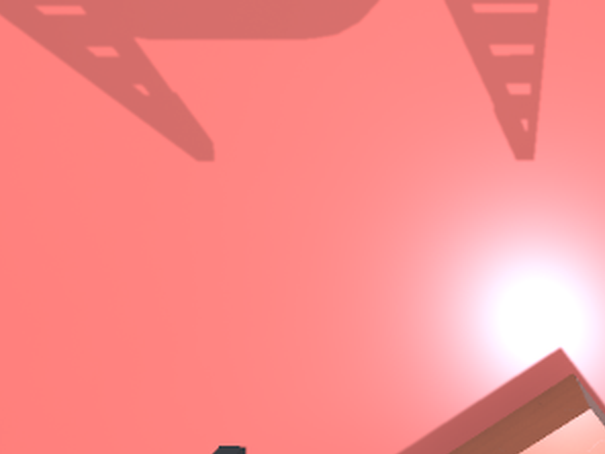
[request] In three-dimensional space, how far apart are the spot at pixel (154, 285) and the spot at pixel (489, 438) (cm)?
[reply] 11.0 centimeters
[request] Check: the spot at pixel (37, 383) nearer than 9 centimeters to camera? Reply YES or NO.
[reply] NO
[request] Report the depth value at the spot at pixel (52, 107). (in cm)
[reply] 20.0 centimeters
